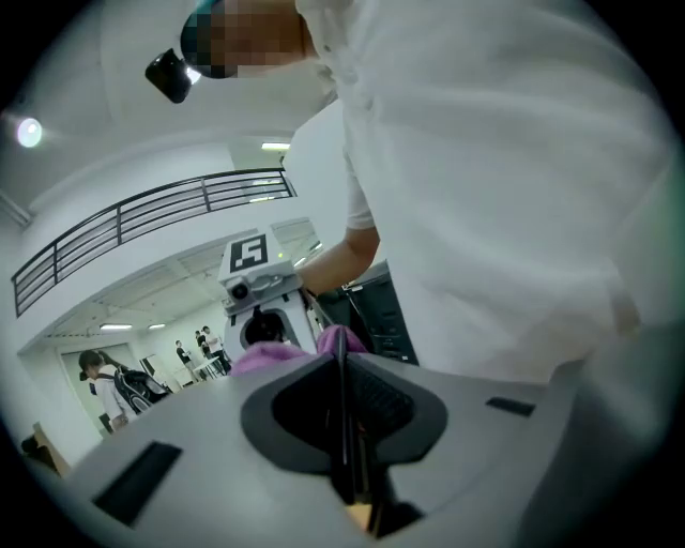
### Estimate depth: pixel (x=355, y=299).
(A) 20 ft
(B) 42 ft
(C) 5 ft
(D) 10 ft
(C) 5 ft

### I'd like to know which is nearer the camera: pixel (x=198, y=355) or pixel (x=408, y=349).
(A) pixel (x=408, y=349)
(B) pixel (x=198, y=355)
(A) pixel (x=408, y=349)

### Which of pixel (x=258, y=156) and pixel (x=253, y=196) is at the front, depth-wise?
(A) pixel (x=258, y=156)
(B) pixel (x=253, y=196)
(B) pixel (x=253, y=196)

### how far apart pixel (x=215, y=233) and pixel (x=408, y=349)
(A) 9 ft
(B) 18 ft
(A) 9 ft

